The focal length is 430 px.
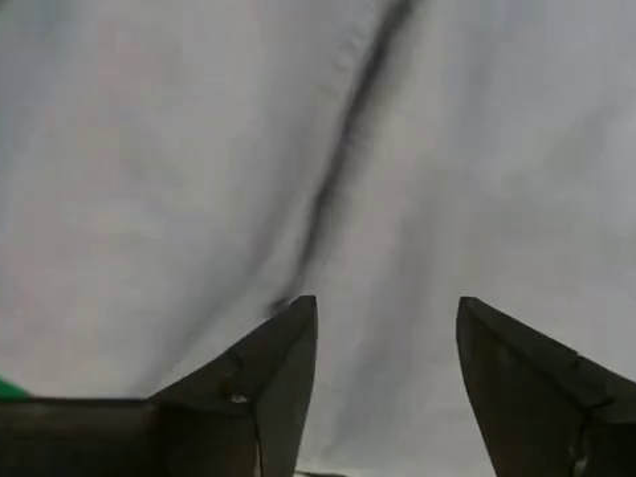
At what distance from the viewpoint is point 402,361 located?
0.563 feet

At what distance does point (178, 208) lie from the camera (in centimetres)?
19.7

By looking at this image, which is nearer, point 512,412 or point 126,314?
point 512,412

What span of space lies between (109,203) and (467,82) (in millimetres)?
172

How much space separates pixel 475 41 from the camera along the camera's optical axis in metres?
0.19

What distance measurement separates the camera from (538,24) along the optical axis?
0.18 m

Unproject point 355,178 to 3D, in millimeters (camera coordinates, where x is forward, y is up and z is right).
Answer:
(182, 26, 16)

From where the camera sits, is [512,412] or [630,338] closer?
[512,412]

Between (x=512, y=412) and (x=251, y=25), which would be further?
(x=251, y=25)

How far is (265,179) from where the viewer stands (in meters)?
0.19

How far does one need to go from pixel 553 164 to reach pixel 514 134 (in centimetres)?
2.0

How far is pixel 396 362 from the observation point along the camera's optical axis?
0.563ft

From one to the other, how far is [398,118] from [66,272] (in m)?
0.17

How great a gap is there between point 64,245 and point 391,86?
0.17 meters

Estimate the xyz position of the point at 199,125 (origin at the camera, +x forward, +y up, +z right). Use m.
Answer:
(0.201, 0.052, -0.055)

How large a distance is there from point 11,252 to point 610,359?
0.27 m

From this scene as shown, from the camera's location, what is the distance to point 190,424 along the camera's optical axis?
4.1cm

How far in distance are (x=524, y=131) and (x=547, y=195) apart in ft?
0.10

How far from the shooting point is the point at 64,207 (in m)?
0.21

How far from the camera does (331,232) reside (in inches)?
7.13

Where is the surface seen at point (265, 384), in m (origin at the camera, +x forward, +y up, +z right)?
(0.064, -0.022, -0.008)
